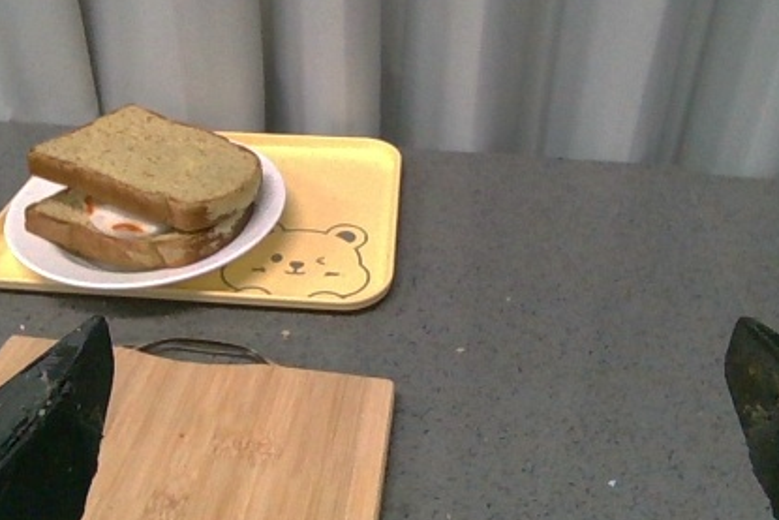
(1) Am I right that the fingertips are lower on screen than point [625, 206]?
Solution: Yes.
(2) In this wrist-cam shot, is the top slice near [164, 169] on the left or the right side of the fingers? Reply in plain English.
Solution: The lateral correction needed for the top slice near [164, 169] is to the left.
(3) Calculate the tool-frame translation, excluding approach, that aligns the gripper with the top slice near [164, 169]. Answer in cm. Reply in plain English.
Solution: Aligning the claw with the top slice near [164, 169] in the gripper's own frame takes 13.4 centimetres to the left and 19.4 centimetres down.
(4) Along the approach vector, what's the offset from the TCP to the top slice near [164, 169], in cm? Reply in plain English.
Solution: The gripper's remaining advance to be level with the top slice near [164, 169] is 37.7 centimetres.
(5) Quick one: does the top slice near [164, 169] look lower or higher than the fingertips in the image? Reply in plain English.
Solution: In the image, the top slice near [164, 169] appears higher than the fingertips.
